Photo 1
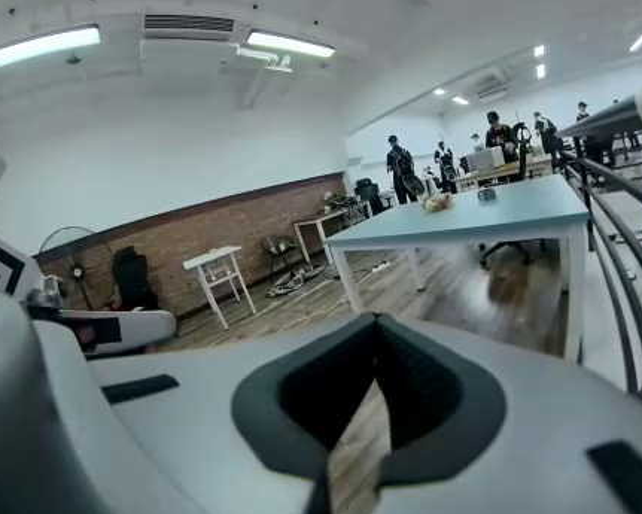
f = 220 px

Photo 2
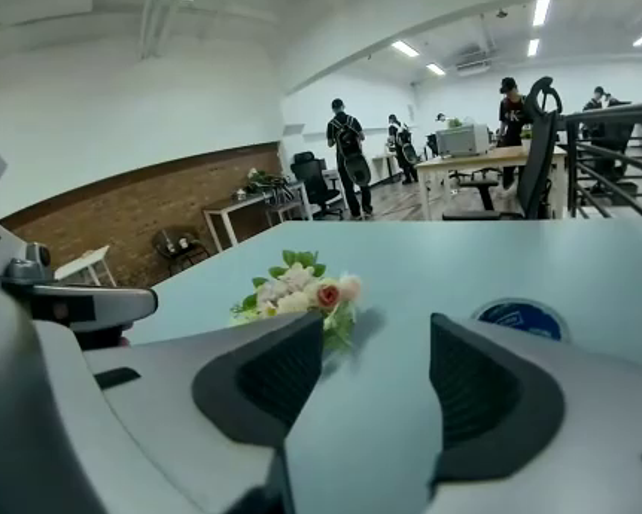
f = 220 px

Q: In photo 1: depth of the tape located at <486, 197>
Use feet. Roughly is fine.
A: 3 feet
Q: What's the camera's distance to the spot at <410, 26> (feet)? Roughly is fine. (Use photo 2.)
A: 4 feet
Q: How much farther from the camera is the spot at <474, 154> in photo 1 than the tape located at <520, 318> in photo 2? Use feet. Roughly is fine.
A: 7 feet
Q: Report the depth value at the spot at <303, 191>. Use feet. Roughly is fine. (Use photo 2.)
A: 10 feet
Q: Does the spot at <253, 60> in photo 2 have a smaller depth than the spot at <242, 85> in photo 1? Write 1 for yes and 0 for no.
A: 1
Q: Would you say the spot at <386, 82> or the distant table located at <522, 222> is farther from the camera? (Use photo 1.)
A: the spot at <386, 82>
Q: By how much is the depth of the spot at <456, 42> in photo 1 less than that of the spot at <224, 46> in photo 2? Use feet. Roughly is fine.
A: 2 feet
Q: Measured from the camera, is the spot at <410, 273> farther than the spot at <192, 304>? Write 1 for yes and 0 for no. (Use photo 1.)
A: 0
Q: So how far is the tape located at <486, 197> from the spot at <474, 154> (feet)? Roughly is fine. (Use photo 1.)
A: 7 feet
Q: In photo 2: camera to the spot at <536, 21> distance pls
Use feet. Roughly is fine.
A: 4 feet
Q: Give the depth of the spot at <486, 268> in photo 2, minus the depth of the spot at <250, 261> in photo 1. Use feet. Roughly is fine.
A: -11 feet
